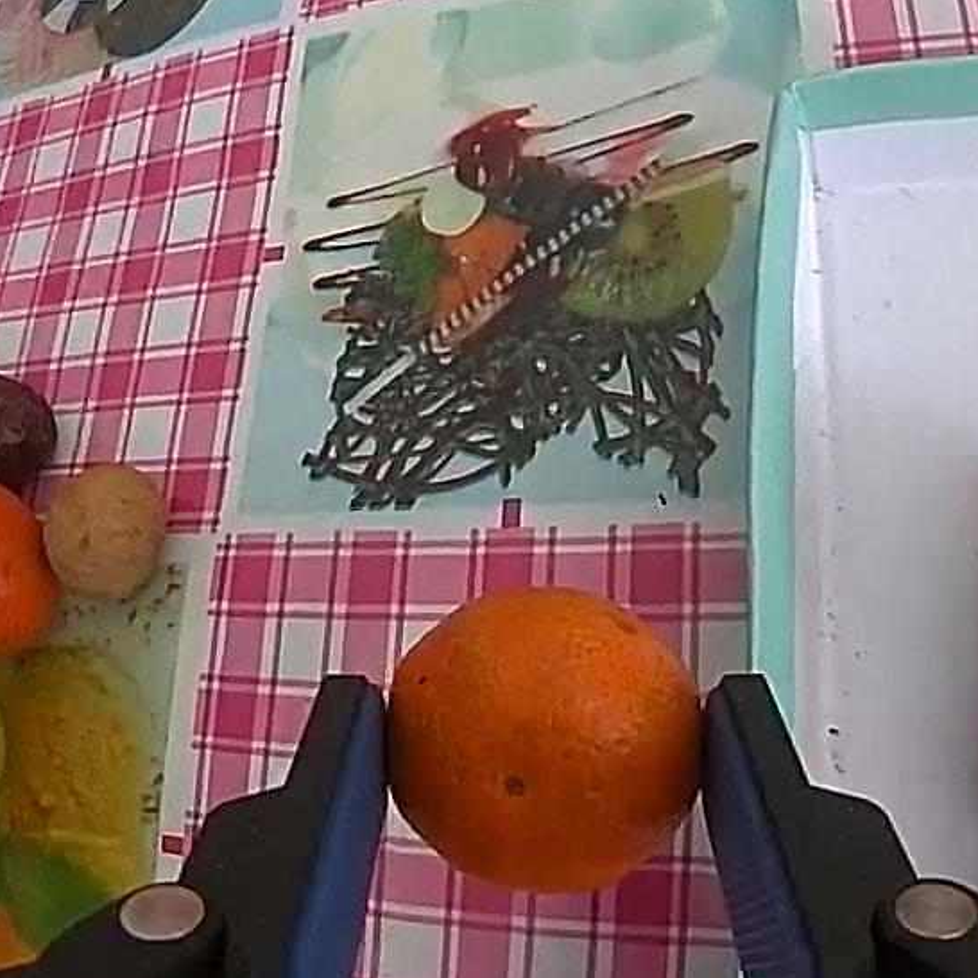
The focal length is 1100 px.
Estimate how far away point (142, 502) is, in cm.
20.2
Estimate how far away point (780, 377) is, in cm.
16.0
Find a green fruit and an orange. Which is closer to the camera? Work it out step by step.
Green fruit: pixel (661, 257), depth ~ 20.3 cm
Orange: pixel (541, 726), depth ~ 11.1 cm
Depths: 11.1 < 20.3
Closer: orange
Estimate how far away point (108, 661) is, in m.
0.21
